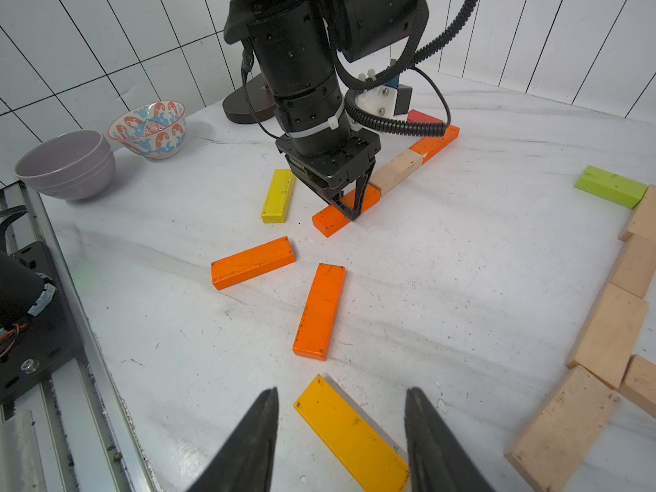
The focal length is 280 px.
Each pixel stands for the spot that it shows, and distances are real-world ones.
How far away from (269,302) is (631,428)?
30.4 cm

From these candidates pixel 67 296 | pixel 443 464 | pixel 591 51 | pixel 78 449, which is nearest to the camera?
pixel 443 464

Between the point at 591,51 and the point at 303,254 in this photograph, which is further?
the point at 591,51

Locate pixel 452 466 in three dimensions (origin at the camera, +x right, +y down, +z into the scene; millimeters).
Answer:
(28, 47, 61)

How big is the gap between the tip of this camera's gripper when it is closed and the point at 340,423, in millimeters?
130

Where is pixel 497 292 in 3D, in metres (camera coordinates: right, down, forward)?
(0.167, 0.043, 0.262)

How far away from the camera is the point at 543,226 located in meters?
0.30

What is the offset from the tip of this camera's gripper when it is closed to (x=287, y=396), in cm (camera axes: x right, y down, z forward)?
(-3.9, 6.7, 13.8)

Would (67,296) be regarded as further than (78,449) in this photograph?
Yes

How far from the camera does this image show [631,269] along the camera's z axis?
0.24 metres

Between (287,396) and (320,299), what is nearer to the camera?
(287,396)

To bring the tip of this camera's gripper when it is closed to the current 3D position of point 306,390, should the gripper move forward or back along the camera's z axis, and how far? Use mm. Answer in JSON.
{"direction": "forward", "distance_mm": 125}

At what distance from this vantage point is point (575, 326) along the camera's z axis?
233 mm

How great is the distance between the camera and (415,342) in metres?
0.24

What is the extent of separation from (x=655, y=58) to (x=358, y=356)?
568mm

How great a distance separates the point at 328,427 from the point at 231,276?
170 mm

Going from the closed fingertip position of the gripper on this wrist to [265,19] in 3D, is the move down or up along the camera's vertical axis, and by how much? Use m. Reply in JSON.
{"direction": "up", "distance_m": 0.192}

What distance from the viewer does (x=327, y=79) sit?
22.1cm

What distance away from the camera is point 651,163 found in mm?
338

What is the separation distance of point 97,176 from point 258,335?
1.149 ft

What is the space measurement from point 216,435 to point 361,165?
9.71 inches

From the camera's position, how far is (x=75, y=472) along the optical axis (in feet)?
0.73

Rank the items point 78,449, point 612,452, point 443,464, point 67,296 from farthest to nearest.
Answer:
point 67,296, point 78,449, point 612,452, point 443,464

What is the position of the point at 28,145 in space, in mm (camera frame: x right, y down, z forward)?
(-487, -153, 472)

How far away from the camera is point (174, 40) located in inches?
21.28

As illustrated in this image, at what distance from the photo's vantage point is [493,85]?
0.51m

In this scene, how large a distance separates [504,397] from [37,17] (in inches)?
28.61
